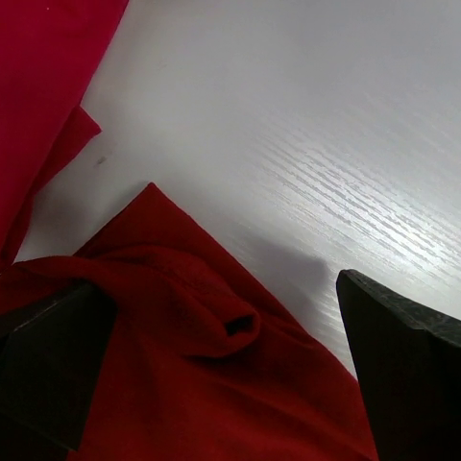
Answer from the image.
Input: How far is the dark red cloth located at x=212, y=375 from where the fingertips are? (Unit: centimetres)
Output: 4.4 centimetres
